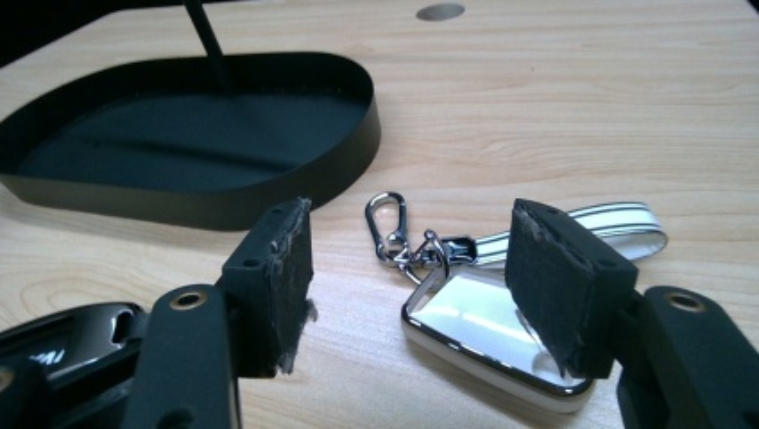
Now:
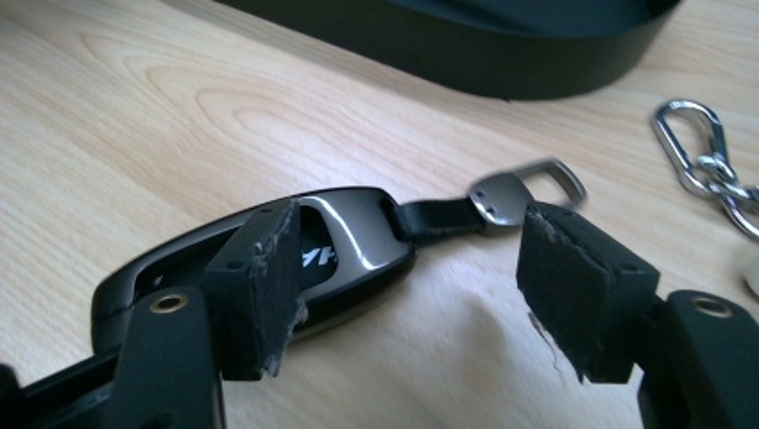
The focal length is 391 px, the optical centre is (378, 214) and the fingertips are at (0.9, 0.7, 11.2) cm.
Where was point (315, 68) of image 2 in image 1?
[120, 243]
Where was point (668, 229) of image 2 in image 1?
[361, 301]
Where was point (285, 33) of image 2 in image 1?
[104, 220]
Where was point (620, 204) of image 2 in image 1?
[329, 290]
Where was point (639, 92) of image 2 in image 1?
[364, 192]
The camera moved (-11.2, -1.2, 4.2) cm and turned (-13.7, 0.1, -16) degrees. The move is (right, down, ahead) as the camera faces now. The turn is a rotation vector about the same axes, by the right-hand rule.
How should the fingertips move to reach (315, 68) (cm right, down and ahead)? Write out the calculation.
Same point in image 1: (120, 243)
Lens distortion: small
Corrected for the turn = (120, 243) rotated by (13.7, -0.1, 16) degrees = (126, 74)
Shift in x = 126 - 315 = -189 px
Pixels from centre = 126 - 378 = -252 px
Depth = (focal length × move right - pixels from centre × move ahead) / shift = (391 × (-11.2) - (-252) × 4.2) / (-189) = (-4379.2 - (-1058.4)) / (-189) = -3320.8 / (-189) = 17.6 cm
Right of the camera = (x - centre x) × depth / focal length = (315 - 378) × 17.6 / 391 = -2.8 cm
Down from the camera = (y - centre y) × depth / focal length = (68 - 214) × 17.6 / 391 = -6.6 cm
Offset = (right, down, depth) - fingertips = (-2.8, -6.6, 17.6) - (0.9, 0.7, 11.2) = (-3.7, -7.3, 6.4) cm
Between the fingers? no
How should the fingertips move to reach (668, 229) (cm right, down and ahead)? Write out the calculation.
Same point in image 1: (361, 301)
Lens distortion: small
Corrected for the turn = (361, 301) rotated by (13.7, -0.1, 16) degrees = (351, 199)
Shift in x = 351 - 668 = -317 px
Pixels from centre = 351 - 378 = -27 px
Depth = (focal length × move right - pixels from centre × move ahead) / shift = (391 × (-11.2) - (-27) × 4.2) / (-317) = (-4379.2 - (-113.4)) / (-317) = -4265.8 / (-317) = 13.5 cm
Right of the camera = (x - centre x) × depth / focal length = (668 - 378) × 13.5 / 391 = 10.0 cm
Down from the camera = (y - centre y) × depth / focal length = (229 - 214) × 13.5 / 391 = 0.5 cm
Offset = (right, down, depth) - fingertips = (10.0, 0.5, 13.5) - (0.9, 0.7, 11.2) = (9.1, -0.2, 2.3) cm
Between the fingers? no
